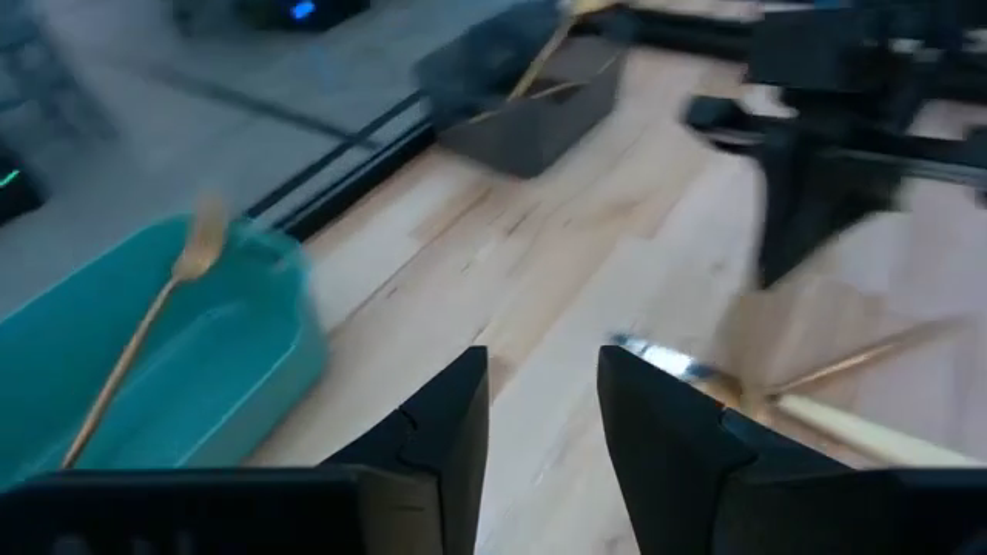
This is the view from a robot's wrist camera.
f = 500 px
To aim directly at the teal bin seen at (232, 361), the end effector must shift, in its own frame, down.
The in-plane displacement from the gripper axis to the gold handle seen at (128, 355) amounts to 230 millimeters to the left and 86 millimeters down.
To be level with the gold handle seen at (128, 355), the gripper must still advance 164 millimeters.
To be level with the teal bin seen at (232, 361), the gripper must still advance 204 millimeters.
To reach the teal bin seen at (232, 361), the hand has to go left.
